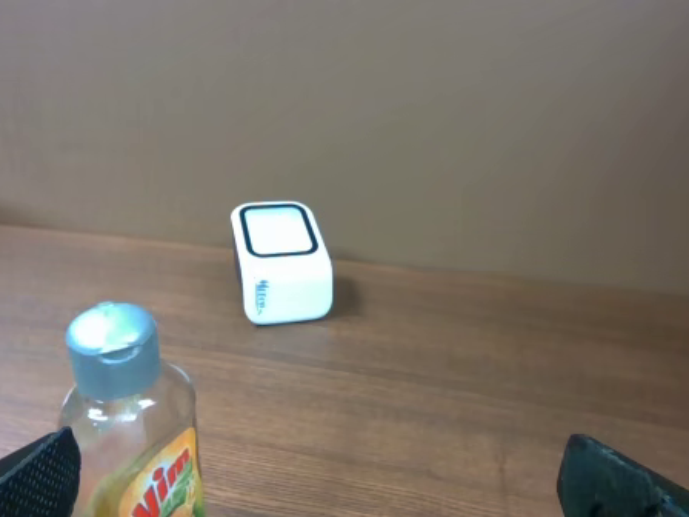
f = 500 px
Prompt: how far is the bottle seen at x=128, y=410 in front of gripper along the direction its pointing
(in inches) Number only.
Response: 3.0

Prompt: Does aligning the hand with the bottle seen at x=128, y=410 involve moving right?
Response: nope

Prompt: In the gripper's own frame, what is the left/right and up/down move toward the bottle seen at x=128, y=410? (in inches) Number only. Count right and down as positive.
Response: (-2.8, 2.0)

